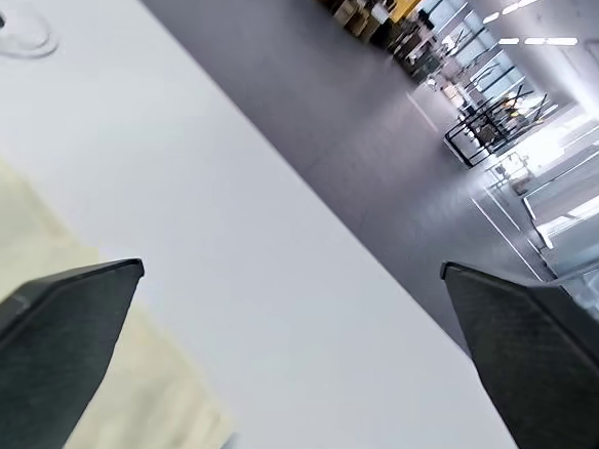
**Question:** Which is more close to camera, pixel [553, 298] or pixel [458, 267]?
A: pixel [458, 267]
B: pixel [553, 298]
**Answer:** B

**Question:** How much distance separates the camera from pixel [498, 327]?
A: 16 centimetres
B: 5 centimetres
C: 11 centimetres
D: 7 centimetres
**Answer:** D

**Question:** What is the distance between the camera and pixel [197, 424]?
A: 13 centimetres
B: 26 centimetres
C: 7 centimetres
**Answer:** A

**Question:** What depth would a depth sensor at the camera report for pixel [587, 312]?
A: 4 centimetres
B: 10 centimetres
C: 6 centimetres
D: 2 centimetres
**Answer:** C

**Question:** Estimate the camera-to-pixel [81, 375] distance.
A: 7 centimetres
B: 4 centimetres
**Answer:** A

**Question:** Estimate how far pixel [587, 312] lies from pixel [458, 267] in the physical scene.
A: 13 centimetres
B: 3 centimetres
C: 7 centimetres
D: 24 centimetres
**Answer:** B

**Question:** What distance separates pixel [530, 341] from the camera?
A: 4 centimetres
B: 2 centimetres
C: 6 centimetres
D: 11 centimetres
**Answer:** C

